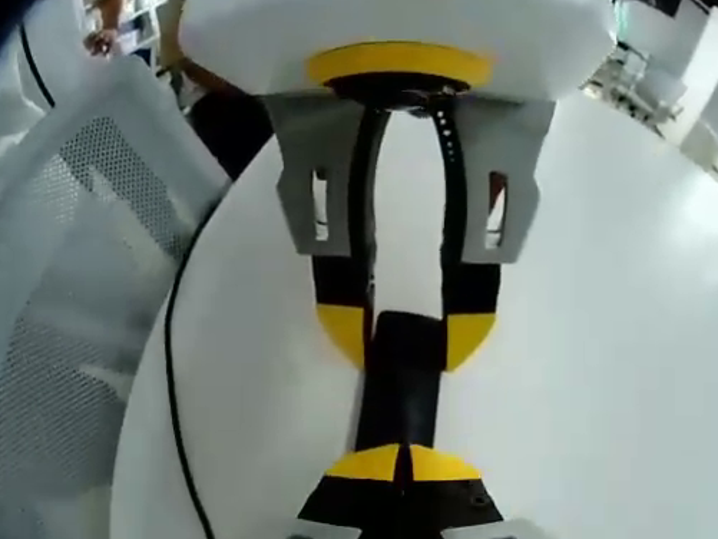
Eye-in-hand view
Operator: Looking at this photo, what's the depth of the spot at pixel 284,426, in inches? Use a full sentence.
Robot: Seen from the camera, the spot at pixel 284,426 lies at a depth of 5.8 inches.
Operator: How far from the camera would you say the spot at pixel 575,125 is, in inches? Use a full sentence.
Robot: The picture puts the spot at pixel 575,125 at a depth of 12.3 inches.
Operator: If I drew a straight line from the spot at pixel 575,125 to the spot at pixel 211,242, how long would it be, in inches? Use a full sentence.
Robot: From the spot at pixel 575,125 to the spot at pixel 211,242 it is 18.2 inches.
